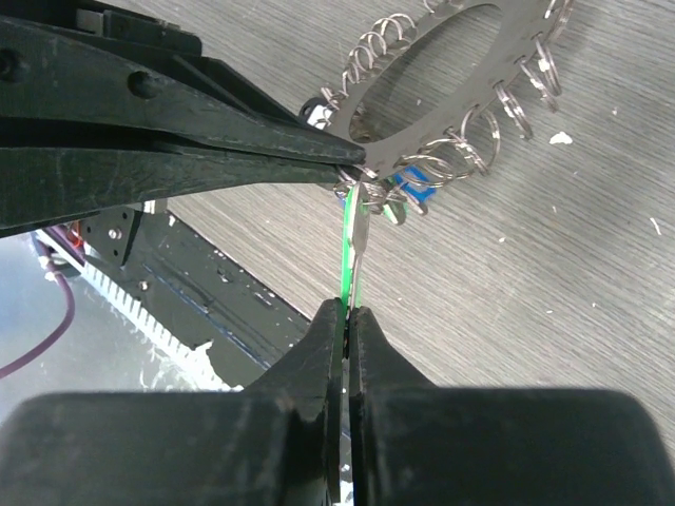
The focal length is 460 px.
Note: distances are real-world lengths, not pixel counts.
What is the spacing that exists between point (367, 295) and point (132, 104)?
209mm

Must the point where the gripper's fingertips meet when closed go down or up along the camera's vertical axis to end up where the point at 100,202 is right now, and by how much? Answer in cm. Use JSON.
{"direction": "up", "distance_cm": 3.5}

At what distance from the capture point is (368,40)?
272 millimetres

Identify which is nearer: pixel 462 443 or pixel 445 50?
pixel 462 443

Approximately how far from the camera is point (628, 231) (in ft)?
0.751

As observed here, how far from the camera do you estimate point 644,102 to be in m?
0.214

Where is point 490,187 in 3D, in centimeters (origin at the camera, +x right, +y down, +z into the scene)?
(8.8, -3.8, 25.9)

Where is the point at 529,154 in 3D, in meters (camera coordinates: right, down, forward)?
(0.105, -0.054, 0.245)

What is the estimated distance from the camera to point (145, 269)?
41.9 centimetres

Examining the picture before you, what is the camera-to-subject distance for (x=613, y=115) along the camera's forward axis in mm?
222

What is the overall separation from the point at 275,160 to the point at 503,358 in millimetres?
194

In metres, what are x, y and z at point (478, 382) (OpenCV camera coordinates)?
(0.090, 0.083, 0.287)

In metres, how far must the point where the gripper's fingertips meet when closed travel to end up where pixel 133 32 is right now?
0.120

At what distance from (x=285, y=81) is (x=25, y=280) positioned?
0.411 meters

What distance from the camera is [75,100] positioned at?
126 millimetres

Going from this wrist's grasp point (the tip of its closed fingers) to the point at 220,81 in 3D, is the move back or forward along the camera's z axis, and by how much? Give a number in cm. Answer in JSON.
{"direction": "forward", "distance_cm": 3.6}

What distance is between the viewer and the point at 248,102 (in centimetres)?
18.1

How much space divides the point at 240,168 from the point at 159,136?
0.027 m

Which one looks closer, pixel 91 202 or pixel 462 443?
pixel 462 443

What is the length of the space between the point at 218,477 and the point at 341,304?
108mm

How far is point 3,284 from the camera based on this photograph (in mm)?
553

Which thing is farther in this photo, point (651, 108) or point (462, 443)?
point (651, 108)

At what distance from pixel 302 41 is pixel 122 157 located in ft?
0.644

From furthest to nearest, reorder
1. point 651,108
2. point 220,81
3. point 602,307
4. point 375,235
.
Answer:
point 375,235, point 602,307, point 651,108, point 220,81

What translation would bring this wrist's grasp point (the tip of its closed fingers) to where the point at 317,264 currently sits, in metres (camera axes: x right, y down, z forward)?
(-0.017, -0.012, 0.181)

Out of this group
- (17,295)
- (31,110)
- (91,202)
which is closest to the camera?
(31,110)

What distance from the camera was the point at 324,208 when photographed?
12.49 inches
